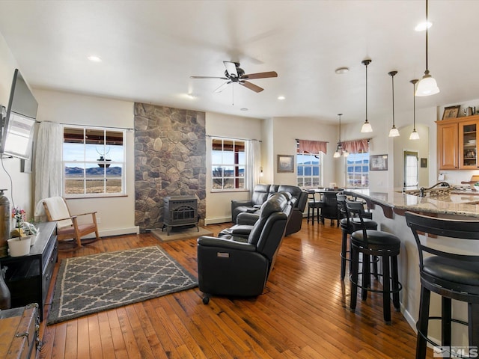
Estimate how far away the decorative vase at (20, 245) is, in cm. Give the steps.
Edges: (7, 245), (31, 245)
True size ~ 21.4 cm
Size in pixels = 31 - 7 = 24 px
Focal length ~ 250 px
Distance = focal length * true size / size in pixels = 250 * 21.4 / 24 = 222.9 cm
